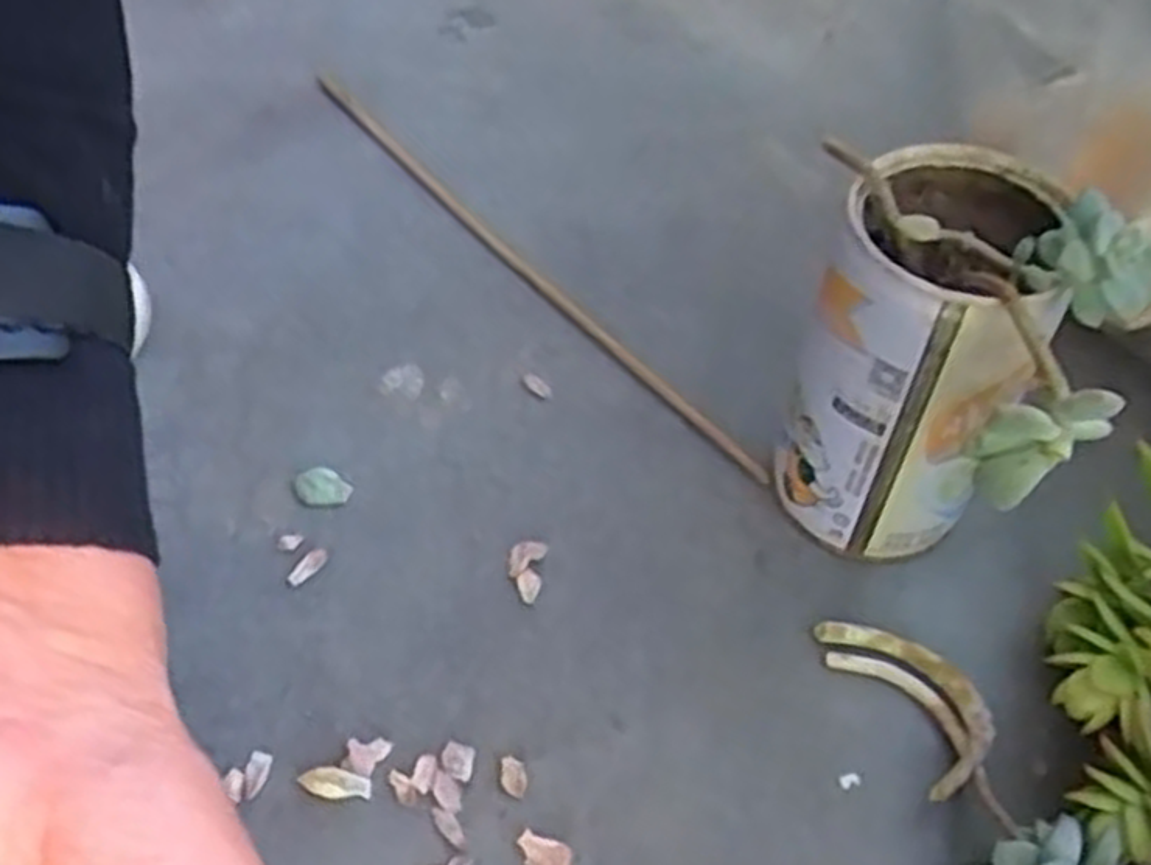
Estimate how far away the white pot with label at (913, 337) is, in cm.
36.1
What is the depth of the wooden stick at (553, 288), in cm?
46.5
